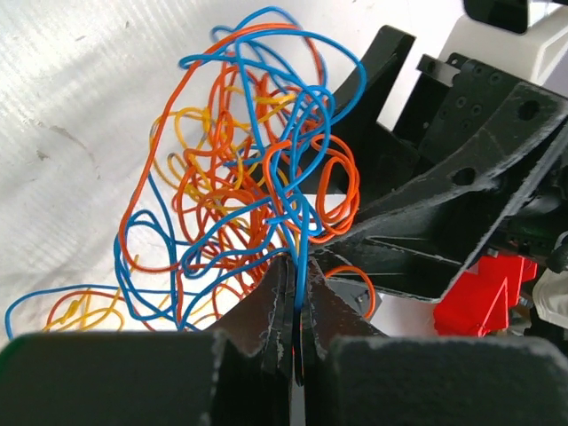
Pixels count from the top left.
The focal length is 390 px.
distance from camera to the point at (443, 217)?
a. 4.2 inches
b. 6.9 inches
b. 6.9 inches
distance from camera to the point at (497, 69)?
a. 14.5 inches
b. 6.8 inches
b. 6.8 inches
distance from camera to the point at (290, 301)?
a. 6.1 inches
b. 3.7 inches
b. 3.7 inches
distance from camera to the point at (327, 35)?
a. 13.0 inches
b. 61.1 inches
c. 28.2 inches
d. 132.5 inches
a. 13.0 inches
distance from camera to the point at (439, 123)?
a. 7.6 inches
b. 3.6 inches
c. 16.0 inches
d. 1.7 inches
a. 7.6 inches
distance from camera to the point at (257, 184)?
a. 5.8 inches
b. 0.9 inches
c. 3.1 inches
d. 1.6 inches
a. 5.8 inches
